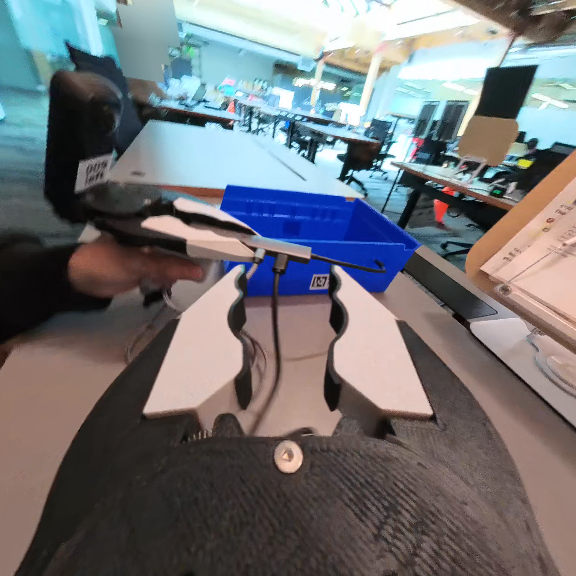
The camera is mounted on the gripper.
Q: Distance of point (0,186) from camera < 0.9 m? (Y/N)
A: N
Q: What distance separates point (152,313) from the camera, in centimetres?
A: 30.6 cm.
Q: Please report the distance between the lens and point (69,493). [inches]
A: Roughly 1.9 in from the viewpoint.
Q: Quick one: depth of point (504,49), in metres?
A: About 4.873 m.
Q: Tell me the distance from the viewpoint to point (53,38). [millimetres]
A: The camera is 4029 mm from point (53,38).
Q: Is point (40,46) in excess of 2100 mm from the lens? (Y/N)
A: Y
